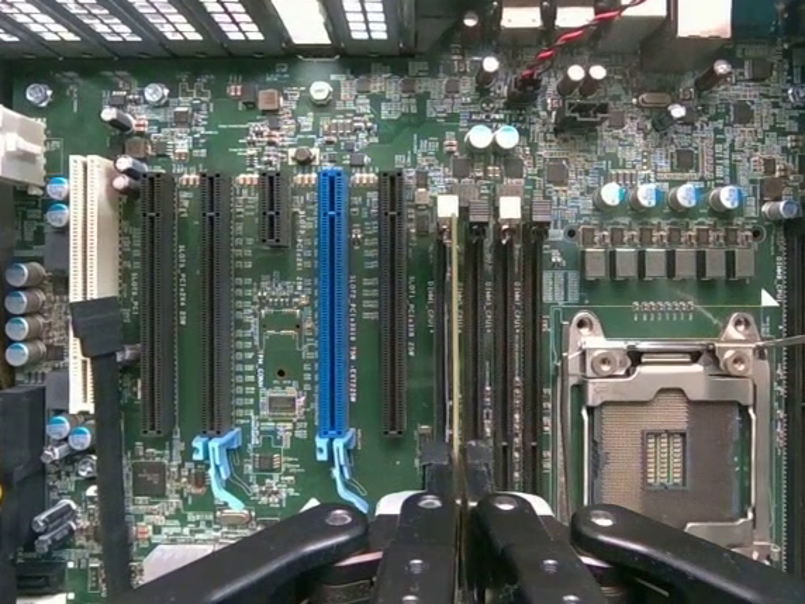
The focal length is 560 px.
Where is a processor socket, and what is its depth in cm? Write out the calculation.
Location: (666, 452)
Endpoints: (583, 435), (770, 434)
Span in pixels = sqrt((770 - 583)**2 + (435 - 434)**2) = 187 px
True span ~ 6.7 cm
Distance = focal length * true span / span in pixels = 560 * 6.7 / 187 = 20.1 cm
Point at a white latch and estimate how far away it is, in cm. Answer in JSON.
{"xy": [448, 206], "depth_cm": 17.8}
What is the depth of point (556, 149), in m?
0.20
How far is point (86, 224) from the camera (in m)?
0.18
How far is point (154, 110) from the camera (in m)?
0.20
